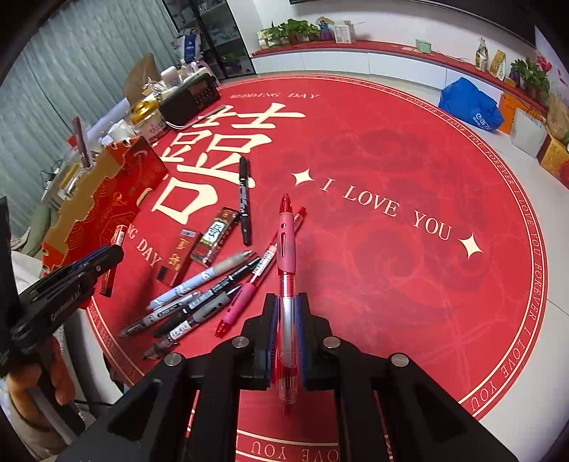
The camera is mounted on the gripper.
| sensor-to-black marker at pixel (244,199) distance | 24 cm |
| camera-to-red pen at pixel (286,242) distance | 13 cm |
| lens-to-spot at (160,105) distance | 37 cm |
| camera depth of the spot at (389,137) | 25 cm |
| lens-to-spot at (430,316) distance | 14 cm |
